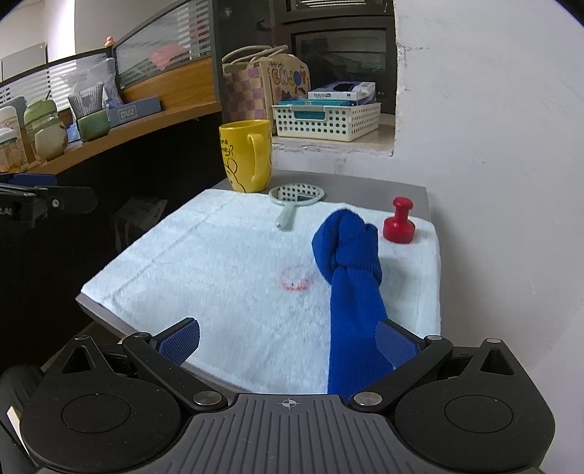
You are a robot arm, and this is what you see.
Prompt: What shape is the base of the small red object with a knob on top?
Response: Its base is round.

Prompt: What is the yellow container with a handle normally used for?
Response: It looks like a mug, which is normally used for drinking.

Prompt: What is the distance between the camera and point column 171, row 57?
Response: 57.0 centimeters

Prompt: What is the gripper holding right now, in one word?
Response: Nothing

